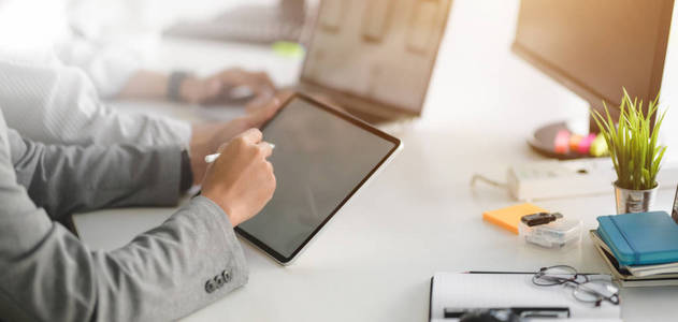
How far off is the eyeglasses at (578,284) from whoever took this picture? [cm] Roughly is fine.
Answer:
about 134 centimeters
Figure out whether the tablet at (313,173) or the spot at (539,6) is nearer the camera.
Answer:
the tablet at (313,173)
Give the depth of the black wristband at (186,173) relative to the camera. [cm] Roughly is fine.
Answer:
about 166 centimeters
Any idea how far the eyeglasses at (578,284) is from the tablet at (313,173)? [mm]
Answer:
about 434 millimeters
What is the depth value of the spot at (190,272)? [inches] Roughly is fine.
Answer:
about 53 inches
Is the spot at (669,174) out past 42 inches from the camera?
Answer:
yes
